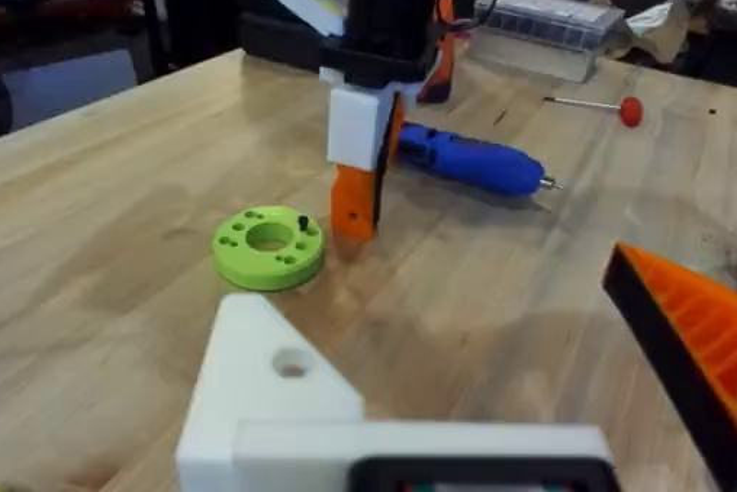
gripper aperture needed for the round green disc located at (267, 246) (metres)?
Approximately 0.085 metres.
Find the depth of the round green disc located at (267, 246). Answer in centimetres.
Approximately 44.2 centimetres.
